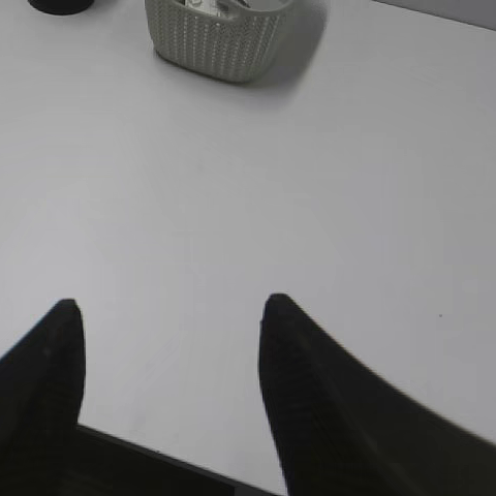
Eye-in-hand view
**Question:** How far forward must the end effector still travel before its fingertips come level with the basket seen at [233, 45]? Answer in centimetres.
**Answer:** Roughly 40.0 centimetres.

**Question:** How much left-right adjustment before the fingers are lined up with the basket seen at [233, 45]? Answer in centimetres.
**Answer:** Right by 6.1 centimetres.

